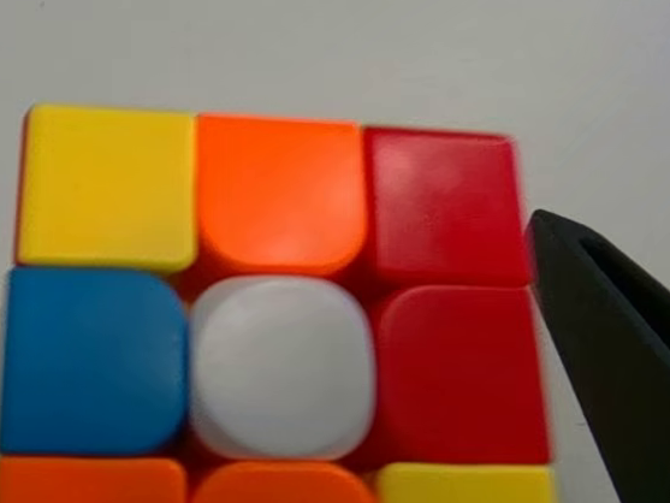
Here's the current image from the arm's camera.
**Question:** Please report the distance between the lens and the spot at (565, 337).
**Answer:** 11.8 cm

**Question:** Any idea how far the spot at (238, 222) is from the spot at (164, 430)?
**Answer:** 2.5 cm

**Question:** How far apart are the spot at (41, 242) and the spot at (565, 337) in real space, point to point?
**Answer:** 7.5 cm

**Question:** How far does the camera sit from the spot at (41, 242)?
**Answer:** 8.1 cm

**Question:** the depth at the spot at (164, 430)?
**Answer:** 7.8 cm

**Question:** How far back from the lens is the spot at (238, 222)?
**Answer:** 8.8 cm

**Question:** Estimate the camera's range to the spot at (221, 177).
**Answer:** 8.9 cm

